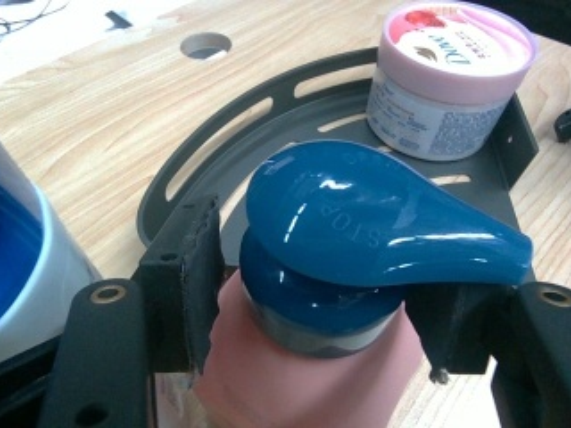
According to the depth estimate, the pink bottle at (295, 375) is 11 cm from the camera.
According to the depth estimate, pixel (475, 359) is 8 cm from the camera.
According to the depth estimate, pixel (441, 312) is 8 cm from the camera.
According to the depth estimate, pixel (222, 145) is 27 cm from the camera.
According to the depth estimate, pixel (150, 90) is 33 cm from the camera.
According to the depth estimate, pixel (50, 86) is 33 cm from the camera.
